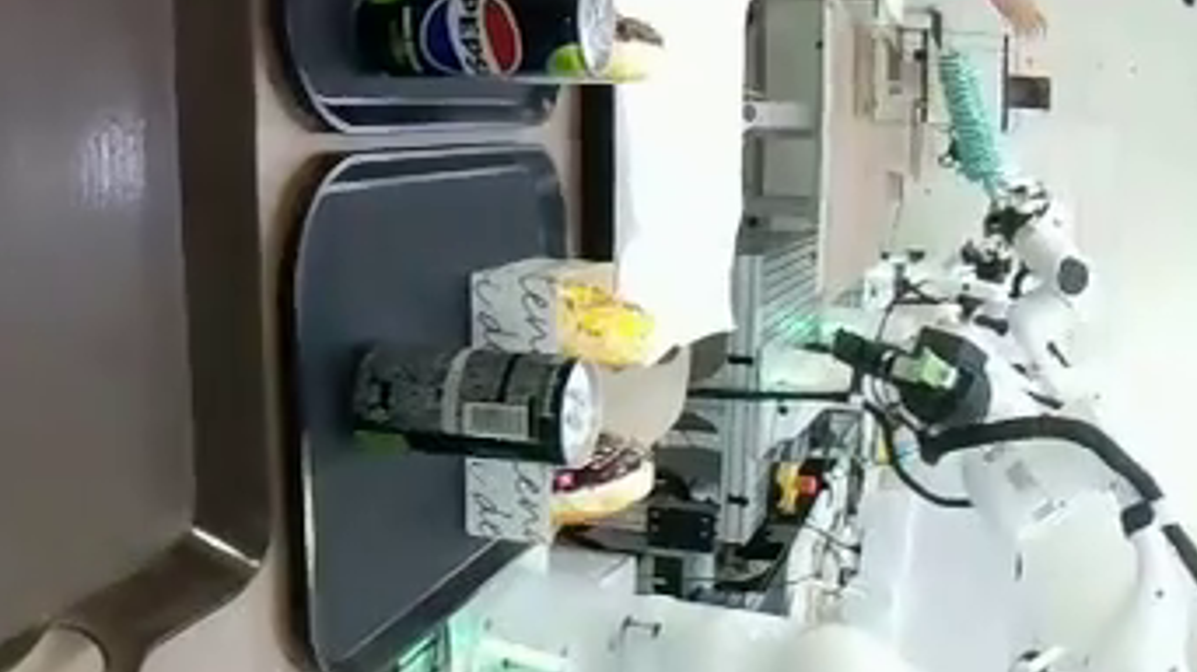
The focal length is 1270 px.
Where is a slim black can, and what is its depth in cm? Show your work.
Location: (533, 22)
Edges: (355, 22), (614, 22)
Span in the image = 614 − 355 = 259 px
Physical span ≈ 12.2 cm
Distance from the camera = focal length × physical span / span in the image = 1270 × 12.2 / 259 = 59.8 cm
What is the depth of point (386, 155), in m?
0.61
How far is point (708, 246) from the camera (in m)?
1.09
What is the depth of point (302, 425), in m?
0.56
